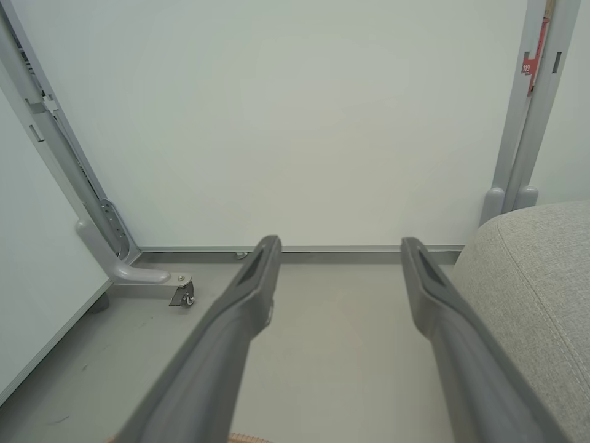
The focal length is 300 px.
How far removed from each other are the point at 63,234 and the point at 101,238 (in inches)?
3.11

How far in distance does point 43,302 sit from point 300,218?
0.566 metres

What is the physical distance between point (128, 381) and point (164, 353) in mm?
80

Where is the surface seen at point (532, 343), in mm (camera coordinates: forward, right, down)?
(248, 216, 111)

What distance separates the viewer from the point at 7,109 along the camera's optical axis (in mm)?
593

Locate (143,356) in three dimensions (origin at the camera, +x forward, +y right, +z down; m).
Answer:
(0.701, -0.333, 0.299)

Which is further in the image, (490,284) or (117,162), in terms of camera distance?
(117,162)

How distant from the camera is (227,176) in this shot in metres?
0.738

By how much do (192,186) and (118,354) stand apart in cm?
41.7

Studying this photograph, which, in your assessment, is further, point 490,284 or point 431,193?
point 431,193

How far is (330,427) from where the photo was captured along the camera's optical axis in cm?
50.4

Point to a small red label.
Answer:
[528, 67]

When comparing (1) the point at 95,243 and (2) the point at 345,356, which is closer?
(2) the point at 345,356

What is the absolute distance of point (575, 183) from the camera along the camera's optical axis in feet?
1.860

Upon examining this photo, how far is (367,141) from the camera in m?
0.621

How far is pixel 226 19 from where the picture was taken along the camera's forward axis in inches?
21.65

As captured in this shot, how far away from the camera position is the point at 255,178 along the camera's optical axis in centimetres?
72.4

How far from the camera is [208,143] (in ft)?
2.291
